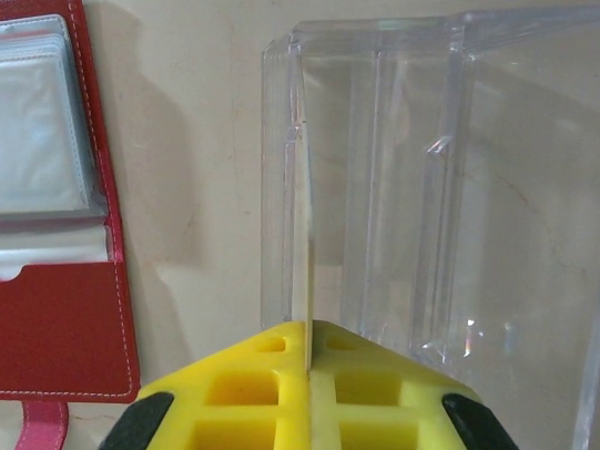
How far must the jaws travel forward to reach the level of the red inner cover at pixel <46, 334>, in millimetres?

Still 59 millimetres.

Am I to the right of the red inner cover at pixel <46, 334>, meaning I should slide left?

Yes.

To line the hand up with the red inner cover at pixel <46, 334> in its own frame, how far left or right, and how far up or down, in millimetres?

You'd move 105 millimetres to the left and 57 millimetres down.

